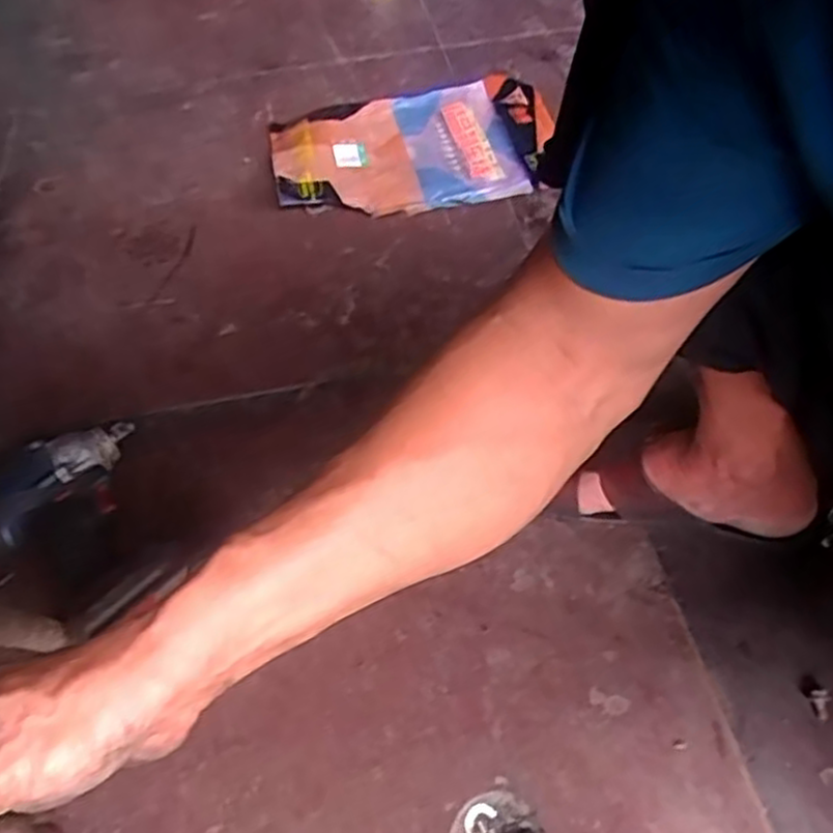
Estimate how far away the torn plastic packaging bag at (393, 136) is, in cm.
91.1
